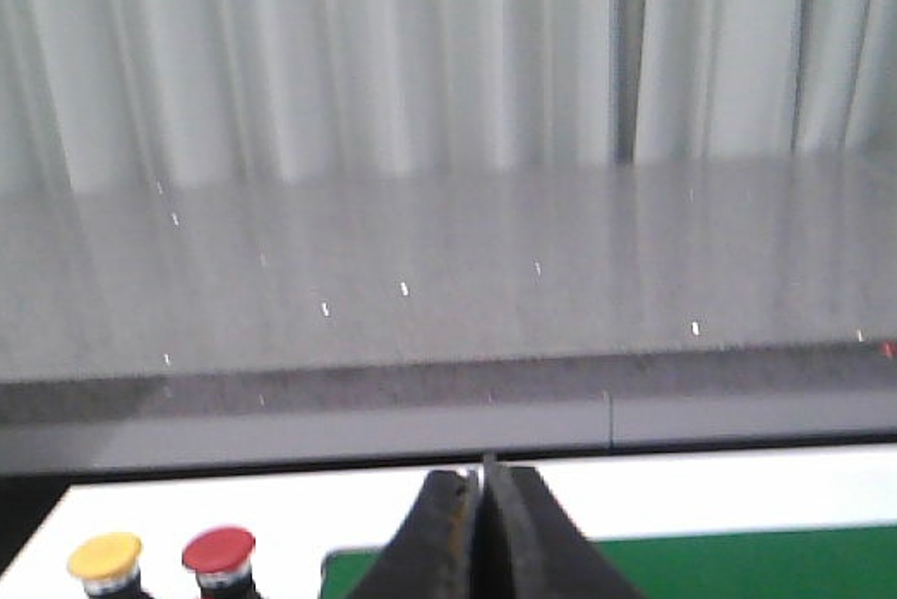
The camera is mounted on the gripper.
From the image, the width of the red button at (218, 551) is estimated at 0.04 metres.
The range from the camera to the red button at (218, 551) is 0.44 metres.
